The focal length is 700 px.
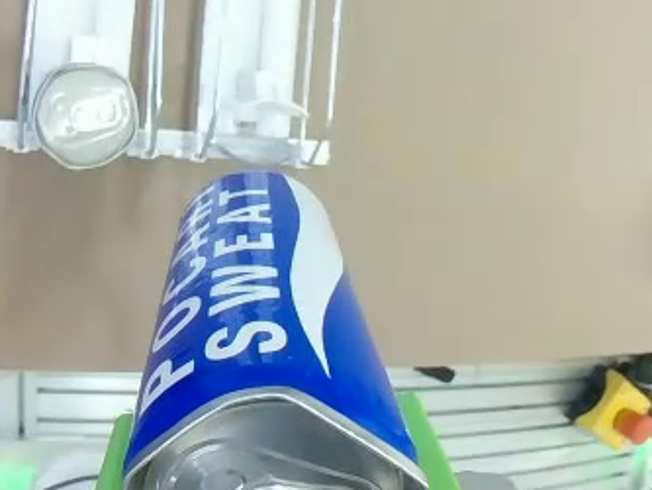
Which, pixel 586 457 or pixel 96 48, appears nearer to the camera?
pixel 96 48

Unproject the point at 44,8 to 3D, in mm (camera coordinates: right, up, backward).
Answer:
(-180, 154, -416)

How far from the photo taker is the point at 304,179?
20.20 inches

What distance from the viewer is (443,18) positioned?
531 millimetres

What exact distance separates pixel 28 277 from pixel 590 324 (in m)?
0.502

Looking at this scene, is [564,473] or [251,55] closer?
[251,55]

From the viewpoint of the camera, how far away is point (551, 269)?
2.028 feet

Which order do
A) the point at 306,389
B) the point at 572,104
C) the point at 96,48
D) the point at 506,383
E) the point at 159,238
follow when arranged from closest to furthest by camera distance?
the point at 306,389
the point at 96,48
the point at 159,238
the point at 572,104
the point at 506,383

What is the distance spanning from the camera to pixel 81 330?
1.553 feet

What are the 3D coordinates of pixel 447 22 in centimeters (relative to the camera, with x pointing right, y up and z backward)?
(9.7, 17.3, -53.3)

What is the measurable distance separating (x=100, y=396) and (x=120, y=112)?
0.386m

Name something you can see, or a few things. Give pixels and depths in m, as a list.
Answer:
- blue can (253, 330): 0.124 m
- table (553, 93): 0.583 m

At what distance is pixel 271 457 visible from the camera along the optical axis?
0.355ft

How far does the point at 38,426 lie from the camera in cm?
61.1

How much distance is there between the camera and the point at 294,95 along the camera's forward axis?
498mm

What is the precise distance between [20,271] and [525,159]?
0.411 meters

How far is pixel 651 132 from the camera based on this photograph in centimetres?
63.6

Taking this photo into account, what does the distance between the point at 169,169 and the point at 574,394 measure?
61.7cm
